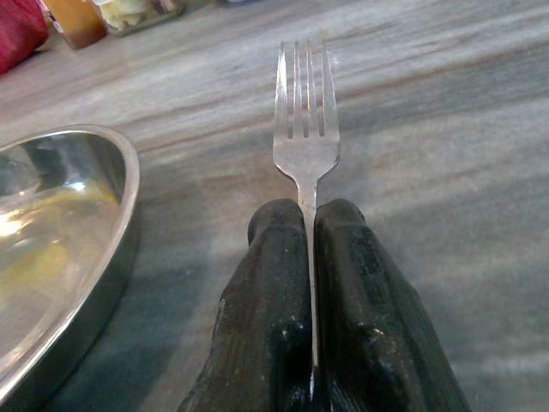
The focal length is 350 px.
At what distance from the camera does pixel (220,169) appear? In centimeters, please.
15.8cm
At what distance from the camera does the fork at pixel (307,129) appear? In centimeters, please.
14.3cm
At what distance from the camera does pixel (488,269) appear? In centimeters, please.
9.3cm
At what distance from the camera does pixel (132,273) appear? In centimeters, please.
12.8cm
